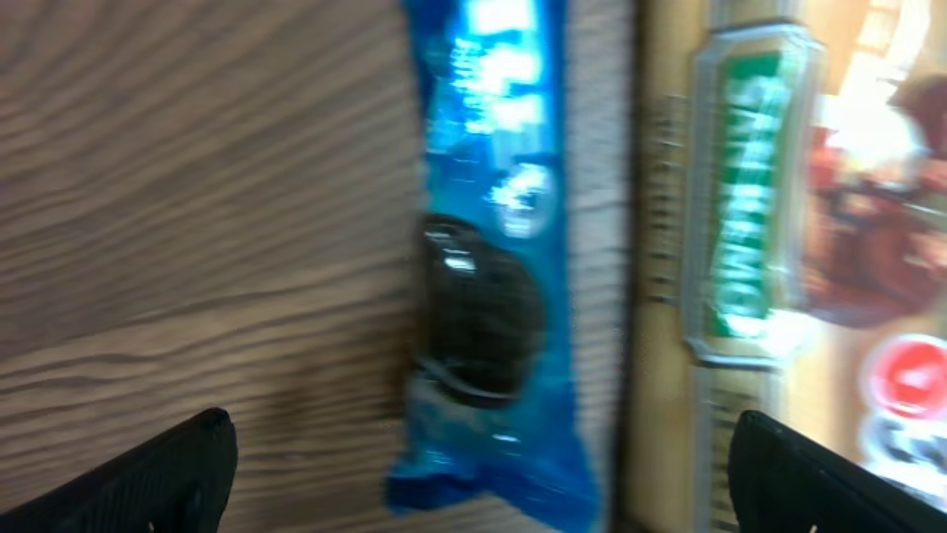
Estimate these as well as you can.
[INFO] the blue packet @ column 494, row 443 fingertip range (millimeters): 25
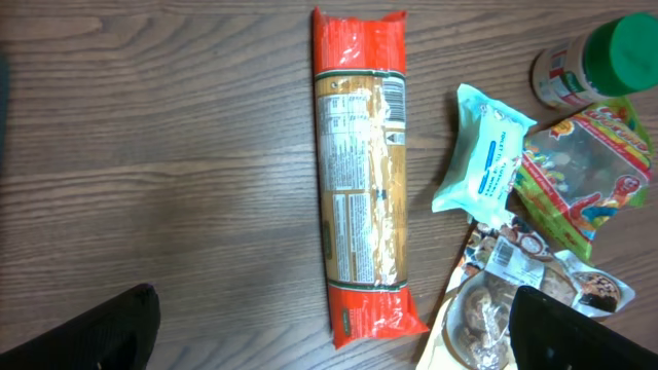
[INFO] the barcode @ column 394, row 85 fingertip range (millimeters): 234
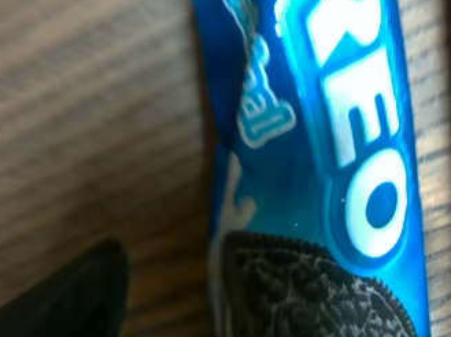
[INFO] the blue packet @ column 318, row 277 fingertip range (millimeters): 25
